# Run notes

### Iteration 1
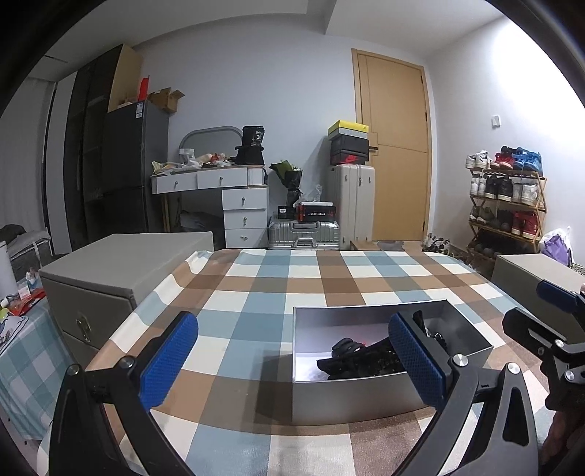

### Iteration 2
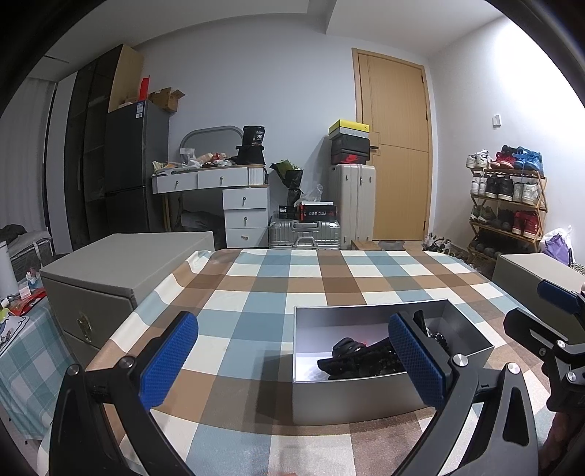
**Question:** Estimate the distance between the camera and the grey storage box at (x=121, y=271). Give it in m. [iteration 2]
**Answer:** 0.33 m

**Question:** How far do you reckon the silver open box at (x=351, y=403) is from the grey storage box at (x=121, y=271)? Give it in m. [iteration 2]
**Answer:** 0.41 m

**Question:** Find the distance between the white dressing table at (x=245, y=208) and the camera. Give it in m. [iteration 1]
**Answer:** 1.64 m

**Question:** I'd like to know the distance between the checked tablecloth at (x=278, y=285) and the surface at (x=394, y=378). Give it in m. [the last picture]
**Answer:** 0.29 m

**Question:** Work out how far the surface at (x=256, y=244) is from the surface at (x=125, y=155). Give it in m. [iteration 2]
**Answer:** 1.42 m

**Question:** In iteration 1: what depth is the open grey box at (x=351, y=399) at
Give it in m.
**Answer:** 0.13 m

